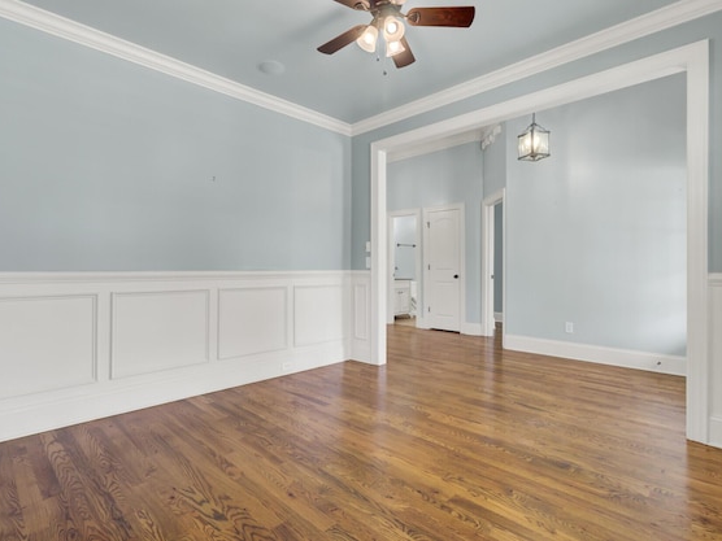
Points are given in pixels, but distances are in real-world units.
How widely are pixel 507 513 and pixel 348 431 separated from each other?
1.17 meters

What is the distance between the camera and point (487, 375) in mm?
3982

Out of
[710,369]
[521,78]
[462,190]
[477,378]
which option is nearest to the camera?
[710,369]

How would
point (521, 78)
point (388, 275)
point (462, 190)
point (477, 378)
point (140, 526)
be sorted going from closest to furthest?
point (140, 526), point (521, 78), point (477, 378), point (462, 190), point (388, 275)

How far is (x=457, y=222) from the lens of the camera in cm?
663

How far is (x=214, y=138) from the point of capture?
3.59m

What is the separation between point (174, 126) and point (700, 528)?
416 cm

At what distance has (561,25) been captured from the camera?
8.94ft

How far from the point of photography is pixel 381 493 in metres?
1.90

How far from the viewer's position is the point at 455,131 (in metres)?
3.76

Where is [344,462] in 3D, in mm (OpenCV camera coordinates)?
(-90, 1083, 2214)

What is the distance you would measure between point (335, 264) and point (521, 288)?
2516mm

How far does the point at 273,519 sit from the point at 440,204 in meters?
5.87

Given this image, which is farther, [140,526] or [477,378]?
[477,378]

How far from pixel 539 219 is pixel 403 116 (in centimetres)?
229

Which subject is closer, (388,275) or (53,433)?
(53,433)

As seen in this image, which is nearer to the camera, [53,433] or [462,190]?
[53,433]

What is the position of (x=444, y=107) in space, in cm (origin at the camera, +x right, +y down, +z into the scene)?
(82, -159, 379)

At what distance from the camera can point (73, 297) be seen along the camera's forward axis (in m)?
2.83

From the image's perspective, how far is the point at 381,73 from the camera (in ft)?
11.3

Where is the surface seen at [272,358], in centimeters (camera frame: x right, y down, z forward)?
(-90, 89, 400)

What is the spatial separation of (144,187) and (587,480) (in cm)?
358

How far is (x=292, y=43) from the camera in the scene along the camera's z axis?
303cm
